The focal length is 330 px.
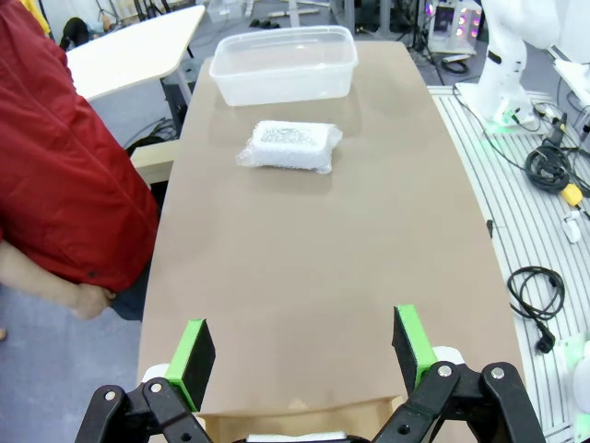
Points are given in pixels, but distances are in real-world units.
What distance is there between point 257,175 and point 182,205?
0.154m

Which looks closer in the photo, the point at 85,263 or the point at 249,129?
the point at 85,263

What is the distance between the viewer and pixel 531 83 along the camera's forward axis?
1972 mm

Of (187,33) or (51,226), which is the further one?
(187,33)

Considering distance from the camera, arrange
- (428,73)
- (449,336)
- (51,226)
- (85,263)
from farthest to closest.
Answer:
(428,73) > (85,263) > (51,226) > (449,336)

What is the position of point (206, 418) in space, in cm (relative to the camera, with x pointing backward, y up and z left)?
(-35.0, -23.2, 11.0)

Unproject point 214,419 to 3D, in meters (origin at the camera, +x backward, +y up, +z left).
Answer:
(-0.388, -0.257, 0.112)

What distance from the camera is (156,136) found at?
207.3cm

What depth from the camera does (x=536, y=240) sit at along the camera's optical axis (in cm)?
64.7

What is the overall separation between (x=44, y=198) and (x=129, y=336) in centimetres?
118.6

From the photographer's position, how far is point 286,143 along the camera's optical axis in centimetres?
59.8

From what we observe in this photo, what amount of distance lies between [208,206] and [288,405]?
1.224 feet

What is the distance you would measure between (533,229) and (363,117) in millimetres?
485

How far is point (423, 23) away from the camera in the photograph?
228.1 centimetres

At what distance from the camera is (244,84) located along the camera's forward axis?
678mm

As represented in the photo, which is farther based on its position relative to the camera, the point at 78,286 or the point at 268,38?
the point at 268,38

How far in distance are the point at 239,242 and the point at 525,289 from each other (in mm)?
597

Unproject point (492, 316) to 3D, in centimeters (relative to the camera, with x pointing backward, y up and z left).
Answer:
(-45.3, -14.0, -30.6)

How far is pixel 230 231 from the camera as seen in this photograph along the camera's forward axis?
0.574 metres

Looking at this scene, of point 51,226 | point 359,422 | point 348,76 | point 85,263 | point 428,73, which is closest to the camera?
point 359,422

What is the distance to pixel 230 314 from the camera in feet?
1.628

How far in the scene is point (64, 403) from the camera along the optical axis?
1.231 meters

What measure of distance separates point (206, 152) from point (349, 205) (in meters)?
0.326
